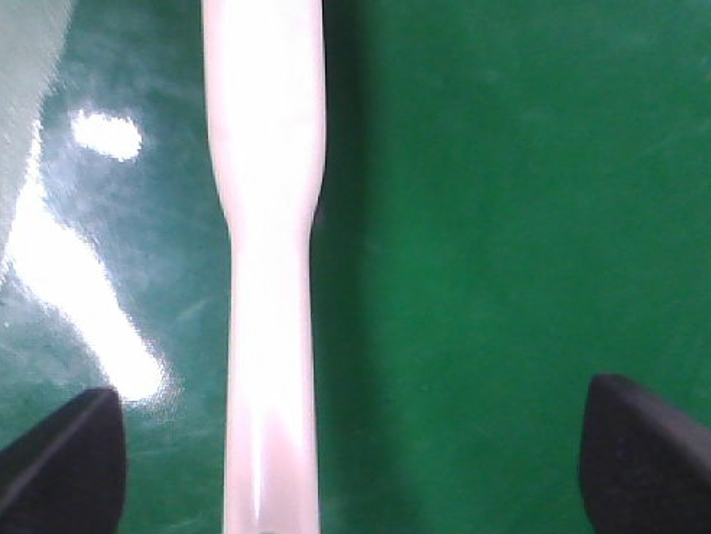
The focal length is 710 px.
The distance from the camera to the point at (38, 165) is 27.1 centimeters.
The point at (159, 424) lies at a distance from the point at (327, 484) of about 6.4 centimeters.
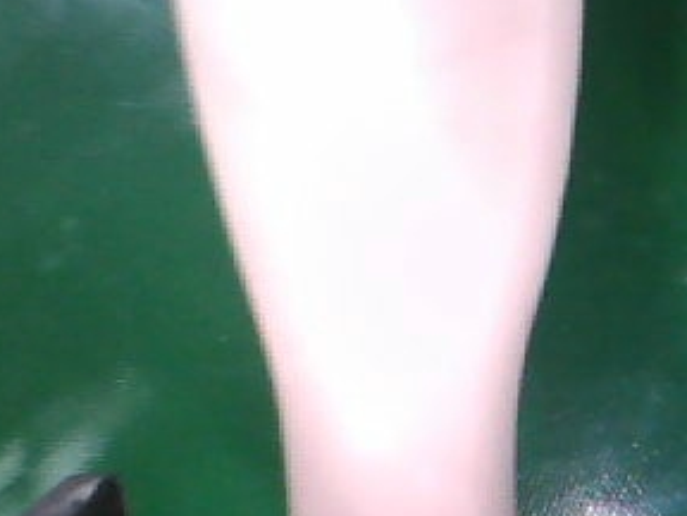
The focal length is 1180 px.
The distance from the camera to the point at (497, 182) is 10.7 centimeters.
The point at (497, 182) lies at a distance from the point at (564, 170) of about 1.0 centimeters.
